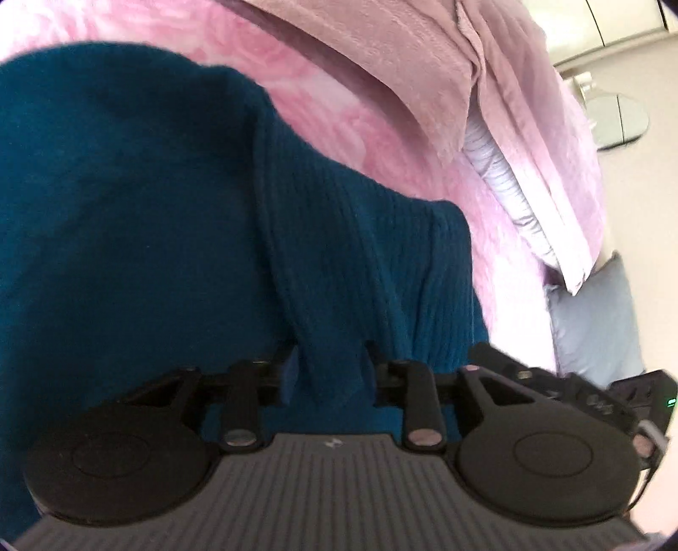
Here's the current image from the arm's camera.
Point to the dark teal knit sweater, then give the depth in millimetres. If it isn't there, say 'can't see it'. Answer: 148,221, 115 mm
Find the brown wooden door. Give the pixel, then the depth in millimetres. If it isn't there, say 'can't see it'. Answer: can't see it
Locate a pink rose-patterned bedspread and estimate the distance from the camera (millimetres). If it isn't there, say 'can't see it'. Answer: 331,110, 213 mm
